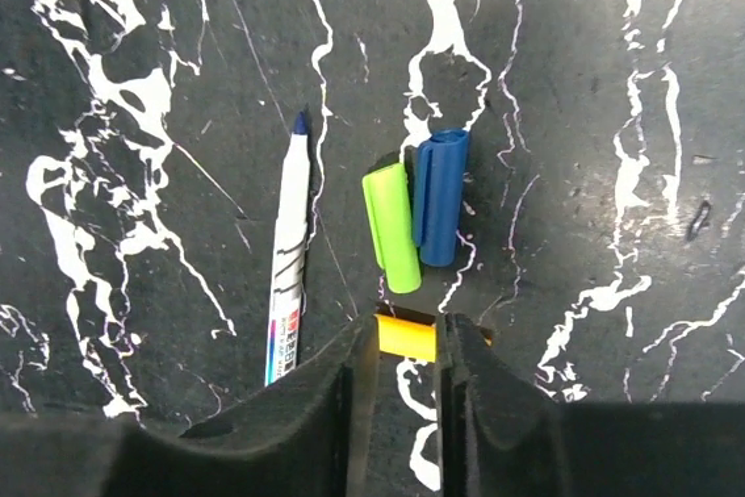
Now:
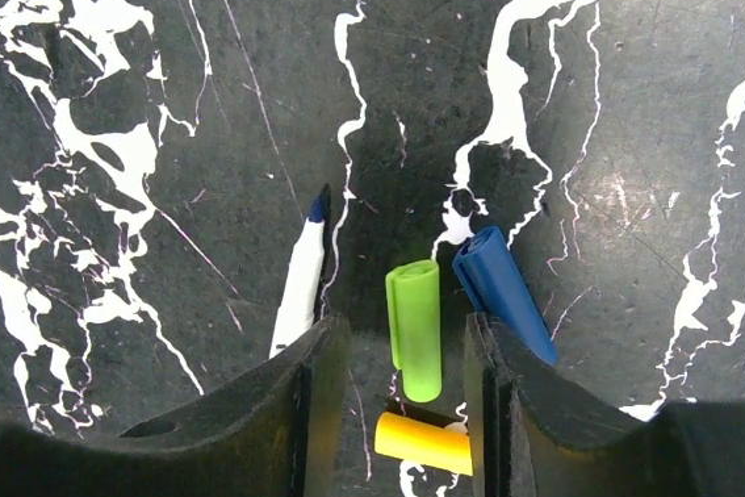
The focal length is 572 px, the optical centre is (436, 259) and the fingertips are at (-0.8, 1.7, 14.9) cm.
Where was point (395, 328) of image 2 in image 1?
[376, 233]
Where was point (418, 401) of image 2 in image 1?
[403, 293]
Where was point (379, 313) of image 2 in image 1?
[361, 219]
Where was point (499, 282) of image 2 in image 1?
[458, 178]
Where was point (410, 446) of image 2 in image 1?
[400, 340]
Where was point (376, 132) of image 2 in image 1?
[342, 53]
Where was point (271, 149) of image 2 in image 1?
[260, 78]
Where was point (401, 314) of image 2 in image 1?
[380, 220]
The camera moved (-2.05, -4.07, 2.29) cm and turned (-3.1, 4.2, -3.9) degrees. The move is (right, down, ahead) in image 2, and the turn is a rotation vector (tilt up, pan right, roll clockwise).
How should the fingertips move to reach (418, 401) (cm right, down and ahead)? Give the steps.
Match in image 1: (403, 293)
Lens distortion: small
Corrected for the turn = (403, 293) rotated by (3.1, -4.2, 3.9) degrees = (360, 258)
Shift in y = 258 - 401 = -143 px
Pixels from centre = 258 - 259 = -1 px
Depth = (focal length * move down - pixels from centre * move ahead) / shift = (572 * (-4.07) - (-1) * 2.29) / (-143) = (-2328.04 - (-2.29)) / (-143) = -2325.75 / (-143) = 16.3 cm
Right of the camera = (x - centre x) * depth / focal length = (418 - 436) * 16.3 / 572 = -0.5 cm
Down from the camera = (y - centre y) * depth / focal length = (401 - 259) * 16.3 / 572 = 4.0 cm
Offset = (right, down, depth) - fingertips = (-0.5, 4.0, 16.3) - (-0.8, 1.7, 14.9) = (0.3, 2.3, 1.4) cm
Is that point where the fingertips would close? no
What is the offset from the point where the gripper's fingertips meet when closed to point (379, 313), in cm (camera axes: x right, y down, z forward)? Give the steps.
Match in image 1: (361, 219)
Lens distortion: small
Corrected for the turn = (361, 219) rotated by (3.1, -4.2, 3.9) degrees = (321, 181)
Shift in y = 181 - 313 = -132 px
Pixels from centre = 181 - 259 = -78 px
Depth = (focal length * move down - pixels from centre * move ahead) / shift = (572 * (-4.07) - (-78) * 2.29) / (-132) = (-2328.04 - (-178.62)) / (-132) = -2149.42 / (-132) = 16.3 cm
Right of the camera = (x - centre x) * depth / focal length = (379 - 436) * 16.3 / 572 = -1.6 cm
Down from the camera = (y - centre y) * depth / focal length = (313 - 259) * 16.3 / 572 = 1.5 cm
Offset = (right, down, depth) - fingertips = (-1.6, 1.5, 16.3) - (-0.8, 1.7, 14.9) = (-0.8, -0.2, 1.4) cm
Is that point where the fingertips would close? maybe
